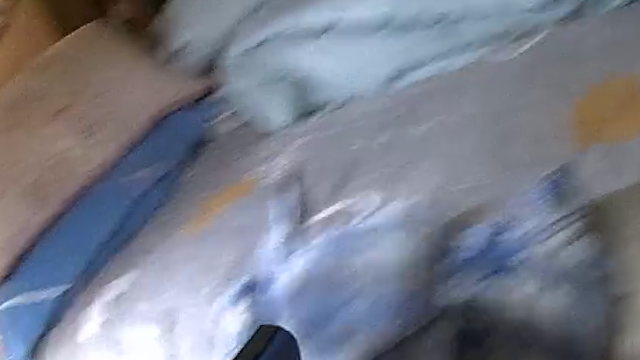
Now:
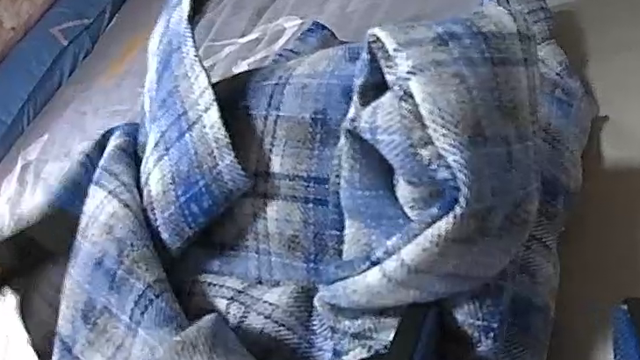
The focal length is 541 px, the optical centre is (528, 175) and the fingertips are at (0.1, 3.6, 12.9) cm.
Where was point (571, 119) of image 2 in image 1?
[600, 300]
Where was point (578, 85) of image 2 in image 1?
[606, 271]
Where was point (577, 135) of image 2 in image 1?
[604, 311]
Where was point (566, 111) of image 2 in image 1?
[596, 295]
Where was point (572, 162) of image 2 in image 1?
[601, 329]
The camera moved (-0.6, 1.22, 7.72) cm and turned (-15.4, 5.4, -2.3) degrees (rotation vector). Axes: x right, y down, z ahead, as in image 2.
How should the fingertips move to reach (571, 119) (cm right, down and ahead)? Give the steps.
In image 1: (600, 300)
Lens distortion: too large to triangulate
Estimated depth ~ 19.2 cm
Right of the camera = (x - centre x) * depth / focal length = (571 - 528) * 19.2 / 541 = 1.5 cm
Down from the camera = (y - centre y) * depth / focal length = (119 - 175) * 19.2 / 541 = -2.0 cm
From the fingertips = (right, down, depth) - fingertips = (1.5, -2.0, 19.2) - (0.1, 3.6, 12.9) = (1.4, -5.6, 6.3) cm
If I closed now, would that point be between the fingertips? no
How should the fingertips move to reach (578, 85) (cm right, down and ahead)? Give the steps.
In image 1: (606, 271)
Lens distortion: too large to triangulate
Estimated depth ~ 21.0 cm
Right of the camera = (x - centre x) * depth / focal length = (578 - 528) * 21.0 / 541 = 1.9 cm
Down from the camera = (y - centre y) * depth / focal length = (85 - 175) * 21.0 / 541 = -3.5 cm
From the fingertips = (right, down, depth) - fingertips = (1.9, -3.5, 21.0) - (0.1, 3.6, 12.9) = (1.8, -7.1, 8.1) cm
If I closed now, would that point be between the fingertips? no
